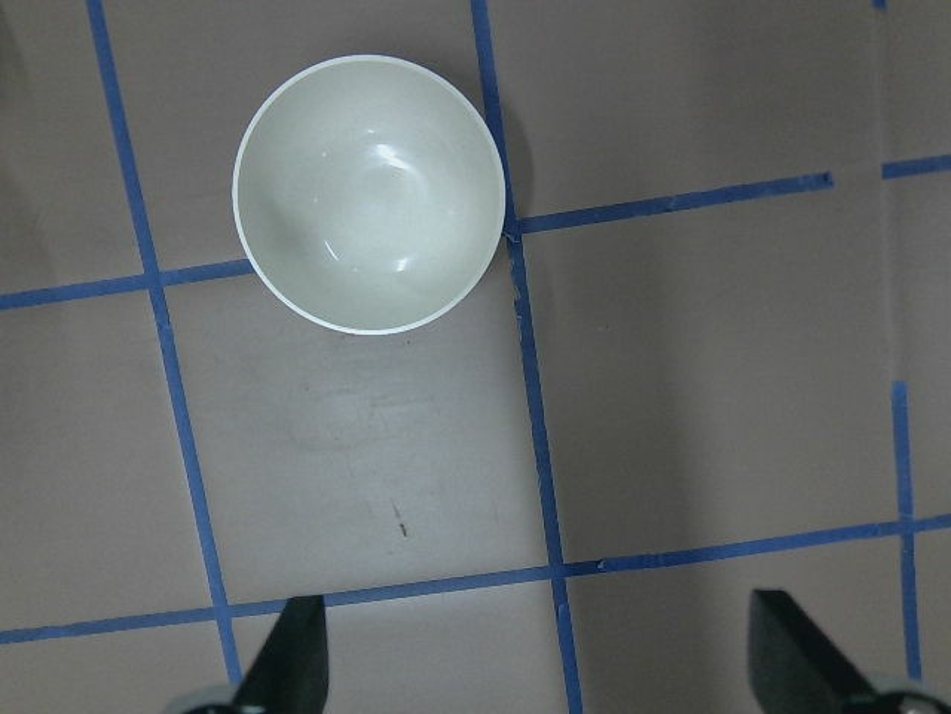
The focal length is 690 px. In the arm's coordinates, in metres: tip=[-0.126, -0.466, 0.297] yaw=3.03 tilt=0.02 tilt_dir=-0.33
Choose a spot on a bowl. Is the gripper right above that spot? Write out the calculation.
Bowl: at (367, 186)
Going straight down, the gripper lands at: (509, 395)
Gap right in the image ≈ -0.090 m
Gap up in the image ≈ 0.139 m
Image right, in the arm's axes = (cos(yaw), sin(yaw)) = (cos(3.03), sin(3.03)) = (-0.994, 0.111)
Image up, in the arm's axes = (-sin(yaw), cos(yaw)) = (-0.111, -0.994)
Move = gap right * image right + gap up * image up = -0.090 * (-0.994, 0.111) + 0.139 * (-0.111, -0.994) = (0.074, -0.148) m
New position = tip + move = (-0.126, -0.466) + (0.074, -0.148) = (-0.052, -0.614) m
Length of the move = sqrt(0.074^2 + (-0.148)^2) = 0.165 m
Lined up (within 0.02 m)? 0.165 >= 0.02, so no
